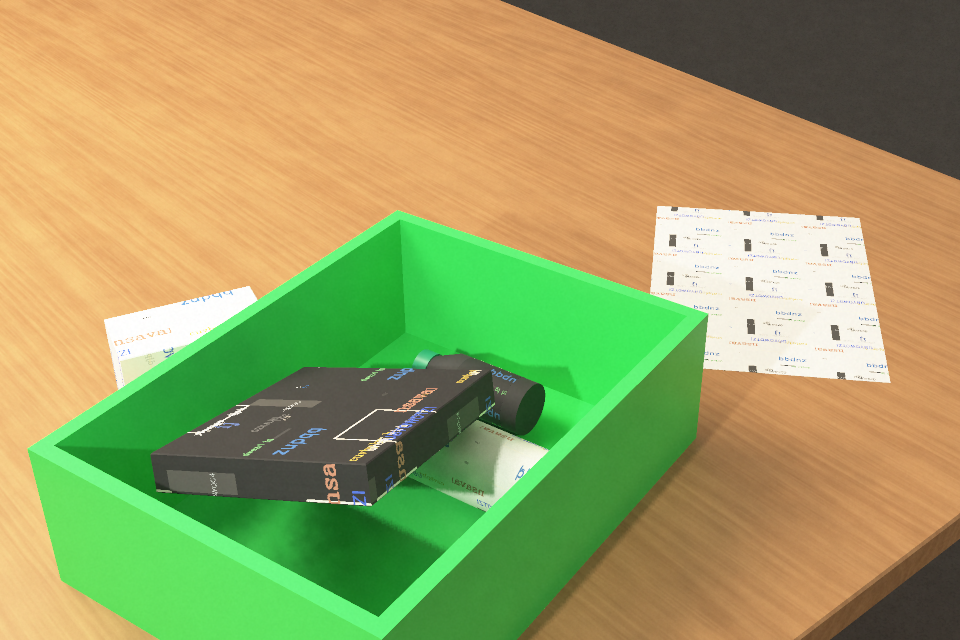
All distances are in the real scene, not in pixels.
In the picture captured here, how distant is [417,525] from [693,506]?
0.210 meters

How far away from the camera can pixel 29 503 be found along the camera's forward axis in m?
1.002

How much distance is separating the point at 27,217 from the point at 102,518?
635mm

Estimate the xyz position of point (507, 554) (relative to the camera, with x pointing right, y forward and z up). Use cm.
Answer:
(1.7, 82.5, -14.8)

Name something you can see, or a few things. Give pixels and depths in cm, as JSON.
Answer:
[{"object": "box", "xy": [326, 435], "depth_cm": 85.6}]

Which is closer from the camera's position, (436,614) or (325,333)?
(436,614)

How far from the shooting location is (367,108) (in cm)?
161.6

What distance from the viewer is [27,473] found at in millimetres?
1032

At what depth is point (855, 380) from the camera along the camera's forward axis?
1124 millimetres

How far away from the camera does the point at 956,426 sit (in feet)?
3.507

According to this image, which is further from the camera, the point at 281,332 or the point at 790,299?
the point at 790,299

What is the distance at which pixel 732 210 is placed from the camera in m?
1.383

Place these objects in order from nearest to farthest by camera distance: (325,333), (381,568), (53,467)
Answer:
(53,467)
(381,568)
(325,333)

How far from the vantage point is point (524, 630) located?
886 mm

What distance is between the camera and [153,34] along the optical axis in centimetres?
183.8

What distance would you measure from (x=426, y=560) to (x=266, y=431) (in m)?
0.157

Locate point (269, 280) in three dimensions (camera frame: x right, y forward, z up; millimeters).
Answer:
(-205, 1275, 39)

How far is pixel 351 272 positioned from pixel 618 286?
22.5 cm
